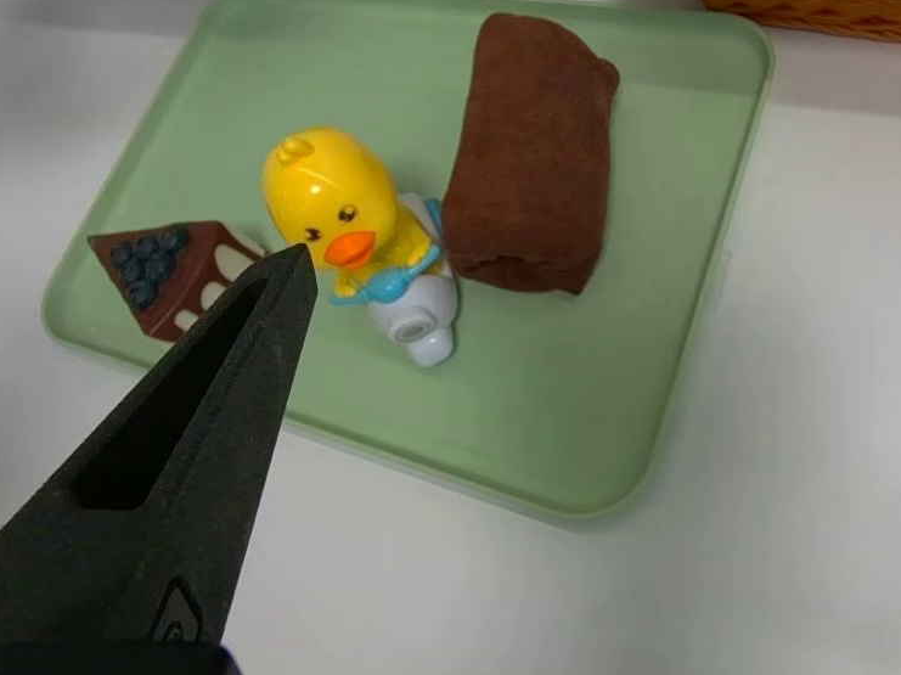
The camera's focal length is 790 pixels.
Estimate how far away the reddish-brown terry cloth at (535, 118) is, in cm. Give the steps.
Real size ~ 12.6 cm
Endpoints: (515, 289), (548, 21)
Apparent size = sqrt((548 - 515)**2 + (289 - 21)**2) = 270 px
Distance from the camera = focal length * real size / apparent size = 790 * 12.6 / 270 = 36.9 cm
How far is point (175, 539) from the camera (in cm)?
7.4
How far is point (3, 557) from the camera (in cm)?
6.7
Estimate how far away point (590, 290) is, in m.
0.381
